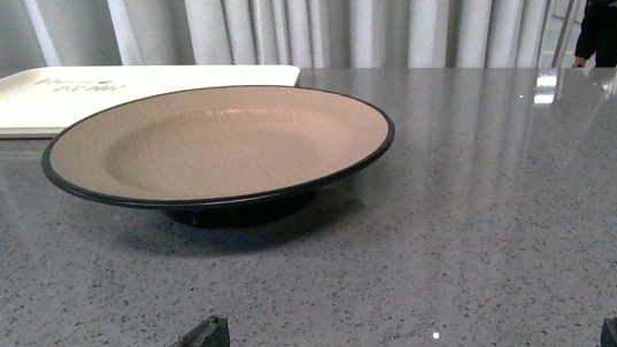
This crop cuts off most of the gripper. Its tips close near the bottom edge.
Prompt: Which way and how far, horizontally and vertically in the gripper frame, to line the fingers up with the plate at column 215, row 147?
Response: Left by 13.1 cm / down by 5.7 cm

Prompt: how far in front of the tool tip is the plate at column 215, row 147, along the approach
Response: Approximately 27.2 cm

